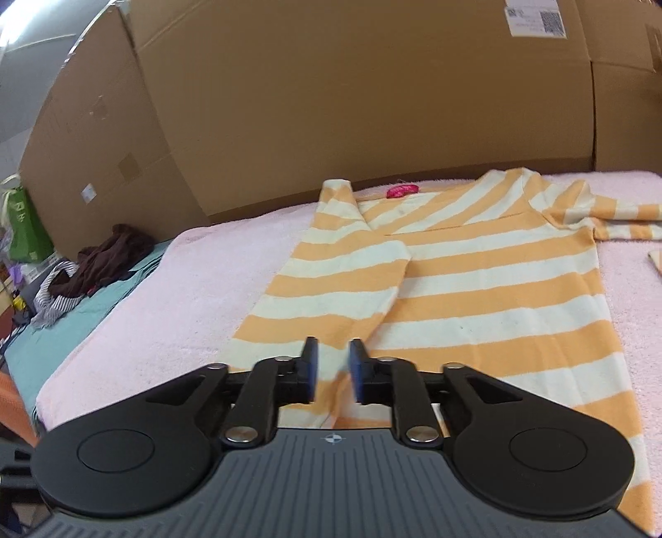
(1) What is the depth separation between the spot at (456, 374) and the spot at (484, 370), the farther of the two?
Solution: Around 6.2cm
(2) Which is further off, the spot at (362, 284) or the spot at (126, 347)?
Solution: The spot at (126, 347)
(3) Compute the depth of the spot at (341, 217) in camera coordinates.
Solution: Around 33.7cm
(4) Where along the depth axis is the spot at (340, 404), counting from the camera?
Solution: Around 15.1cm
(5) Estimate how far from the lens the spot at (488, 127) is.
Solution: Around 31.7cm
